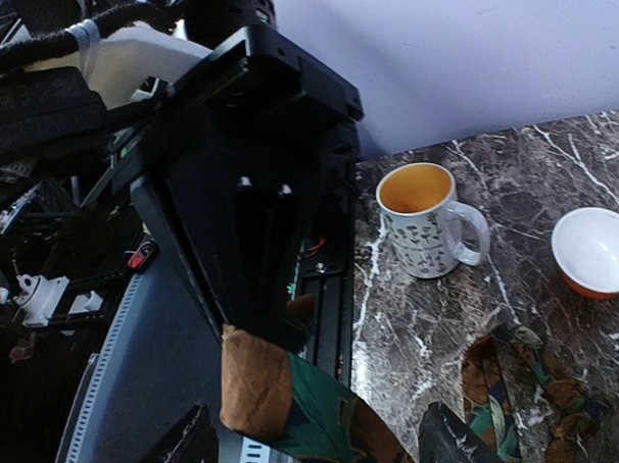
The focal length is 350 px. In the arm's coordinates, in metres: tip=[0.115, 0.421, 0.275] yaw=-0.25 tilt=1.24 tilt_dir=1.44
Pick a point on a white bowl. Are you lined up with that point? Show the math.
White bowl: at (598, 250)
Going straight down, the gripper lands at: (335, 433)
Offset right in the image: about 0.265 m
Offset up in the image: about 0.192 m
Image right, in the arm's axes = (cos(yaw), sin(yaw)) = (cos(-0.25), sin(-0.25)) = (0.969, -0.247)
Image up, in the arm's axes = (-sin(yaw), cos(yaw)) = (0.247, 0.969)
Move = offset right * image right + offset up * image up = 0.265 * (0.969, -0.247) + 0.192 * (0.247, 0.969) = (0.304, 0.121) m
Goal = tip + move = (0.115, 0.421) + (0.304, 0.121) = (0.419, 0.542) m
Distance to move = sqrt(0.304^2 + 0.121^2) = 0.327 m
Lined up (within 0.02 m)? 0.327 >= 0.02, so no
